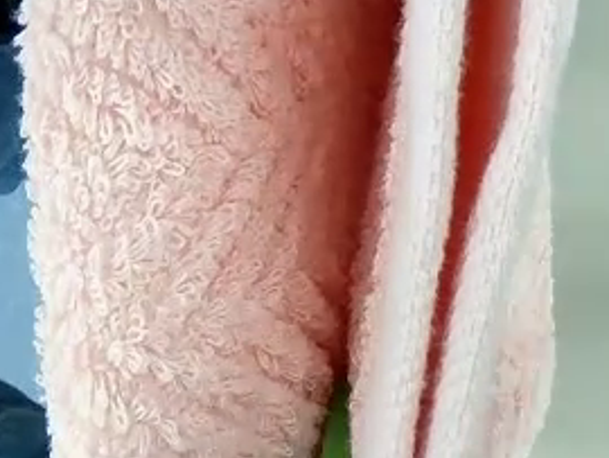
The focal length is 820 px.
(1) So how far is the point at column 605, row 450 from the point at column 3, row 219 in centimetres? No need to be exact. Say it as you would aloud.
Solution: one hundred fifty-five centimetres
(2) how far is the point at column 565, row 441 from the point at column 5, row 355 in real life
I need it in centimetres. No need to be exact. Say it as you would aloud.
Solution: one hundred sixty-three centimetres
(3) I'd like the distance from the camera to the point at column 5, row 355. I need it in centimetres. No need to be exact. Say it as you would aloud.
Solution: one hundred ninety centimetres
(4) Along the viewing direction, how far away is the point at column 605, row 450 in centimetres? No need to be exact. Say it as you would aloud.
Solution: fifty-six centimetres
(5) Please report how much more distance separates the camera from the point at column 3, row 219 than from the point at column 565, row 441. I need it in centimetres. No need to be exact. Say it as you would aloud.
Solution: one hundred twenty-three centimetres
